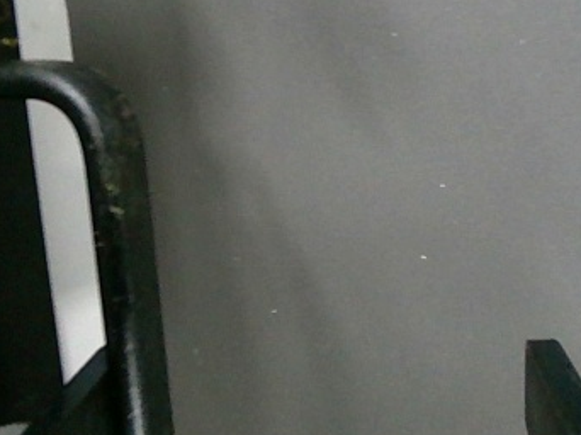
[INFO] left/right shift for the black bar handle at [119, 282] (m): left: 0.037
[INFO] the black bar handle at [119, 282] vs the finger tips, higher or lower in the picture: higher
